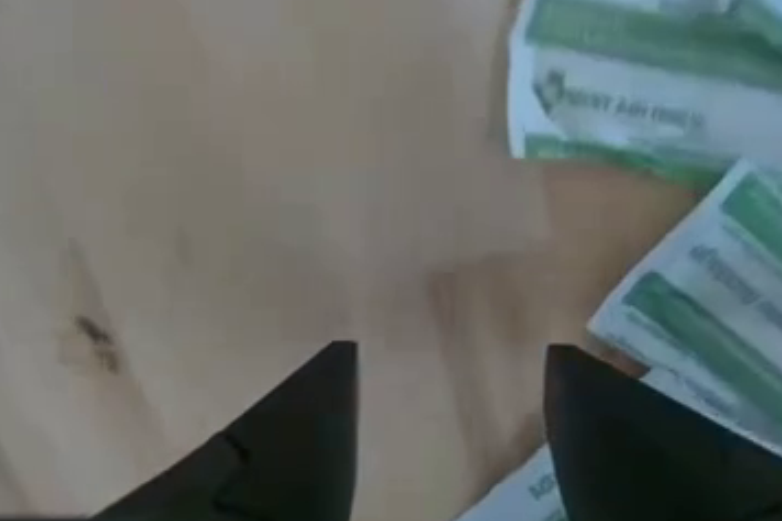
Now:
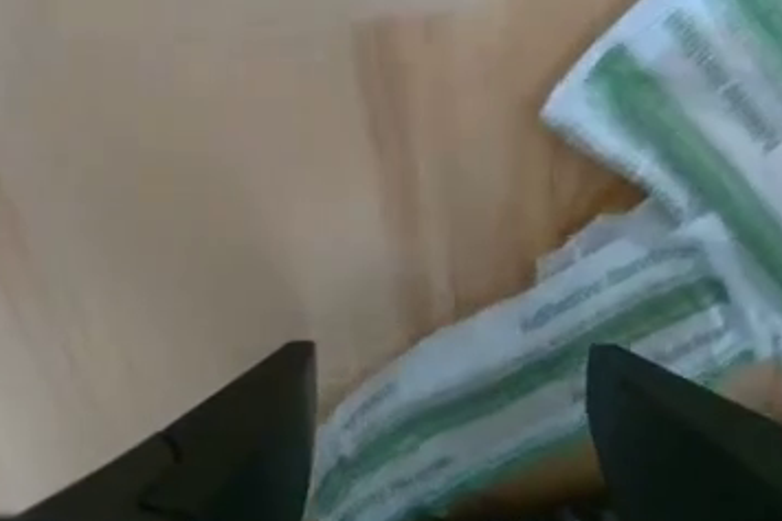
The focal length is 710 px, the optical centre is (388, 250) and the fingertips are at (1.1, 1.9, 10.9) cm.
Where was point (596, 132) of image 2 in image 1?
[640, 343]
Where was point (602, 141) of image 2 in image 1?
[647, 350]
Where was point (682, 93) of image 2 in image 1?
[716, 308]
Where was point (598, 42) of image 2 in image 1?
[633, 271]
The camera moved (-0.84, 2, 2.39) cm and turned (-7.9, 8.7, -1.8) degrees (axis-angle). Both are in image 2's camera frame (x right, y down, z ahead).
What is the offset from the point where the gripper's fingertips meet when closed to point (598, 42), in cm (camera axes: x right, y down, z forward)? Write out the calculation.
In image 1: (633, 271)
Lens distortion: small
With the camera's turn undone = (633, 271) rotated by (7.9, -8.7, 1.8) degrees = (519, 180)
Disparity in y = 180 - 42 = 138 px
Pixels from centre = 180 - 250 = -70 px
Depth = (focal length * move down - pixels from centre * move ahead) / disparity = (710 * 2 - (-70) * 2.39) / 138 = (1420 - (-167.3)) / 138 = 1587.3 / 138 = 11.5 cm
Right of the camera = (x - centre x) * depth / focal length = (598 - 388) * 11.5 / 710 = 3.4 cm
Down from the camera = (y - centre y) * depth / focal length = (42 - 250) * 11.5 / 710 = -3.4 cm
Offset = (right, down, depth) - fingertips = (3.4, -3.4, 11.5) - (1.1, 1.9, 10.9) = (2.3, -5.3, 0.6) cm
Would closing now pinch that exact spot? no
